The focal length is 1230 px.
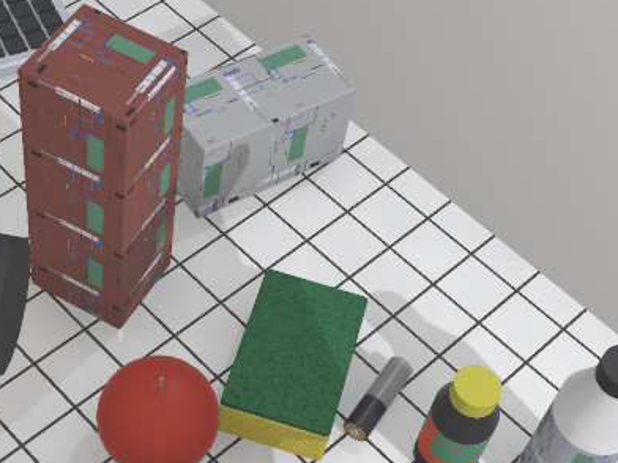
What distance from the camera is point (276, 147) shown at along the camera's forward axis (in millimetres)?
916

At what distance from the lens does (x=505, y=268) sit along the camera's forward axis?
0.937m

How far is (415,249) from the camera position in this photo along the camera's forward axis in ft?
3.071

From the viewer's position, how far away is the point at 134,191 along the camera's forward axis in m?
0.752

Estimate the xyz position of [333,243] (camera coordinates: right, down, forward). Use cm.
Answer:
(1.8, 0.9, 92.9)

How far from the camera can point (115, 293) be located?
0.822 m

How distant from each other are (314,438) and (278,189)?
0.235 meters

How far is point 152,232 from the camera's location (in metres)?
0.821

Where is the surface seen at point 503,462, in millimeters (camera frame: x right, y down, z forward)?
(131, 156, 834)

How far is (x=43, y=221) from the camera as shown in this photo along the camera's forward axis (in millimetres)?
802

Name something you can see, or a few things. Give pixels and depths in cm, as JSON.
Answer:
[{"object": "bottle", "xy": [584, 432], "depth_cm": 73.5}, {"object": "box", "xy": [101, 161], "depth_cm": 72.5}, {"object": "sponge", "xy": [292, 364], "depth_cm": 80.9}]

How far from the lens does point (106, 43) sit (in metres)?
0.723
